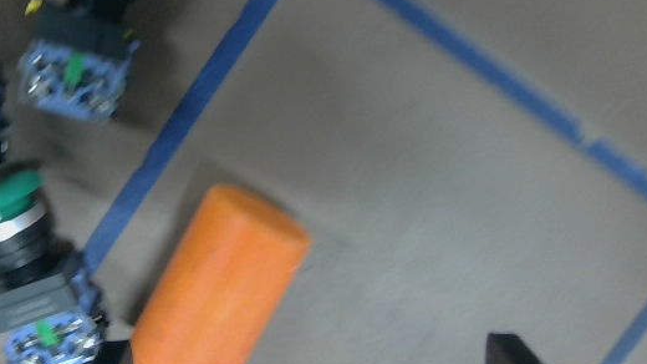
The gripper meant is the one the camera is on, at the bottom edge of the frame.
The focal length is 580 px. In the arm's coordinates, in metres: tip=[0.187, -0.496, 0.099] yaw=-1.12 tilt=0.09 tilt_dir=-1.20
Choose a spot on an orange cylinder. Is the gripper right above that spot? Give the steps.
Orange cylinder: pixel (240, 252)
Going straight down, the gripper lands at: (279, 277)
Error right in the image ≈ -0.014 m
Error up in the image ≈ 0.011 m
Image right, in the arm's axes = (cos(yaw), sin(yaw)) = (cos(-1.12), sin(-1.12)) = (0.436, -0.900)
Image up, in the arm's axes = (-sin(yaw), cos(yaw)) = (0.900, 0.436)
Move = error right × image right + error up × image up = -0.014 × (0.436, -0.900) + 0.011 × (0.900, 0.436) = (0.004, 0.017) m
Goal = tip + move = (0.187, -0.496) + (0.004, 0.017) = (0.191, -0.479) m
Distance to move = √(0.004² + 0.017²) = 0.017 m
Lined up (within 0.02 m)? 0.017 < 0.02, so yes
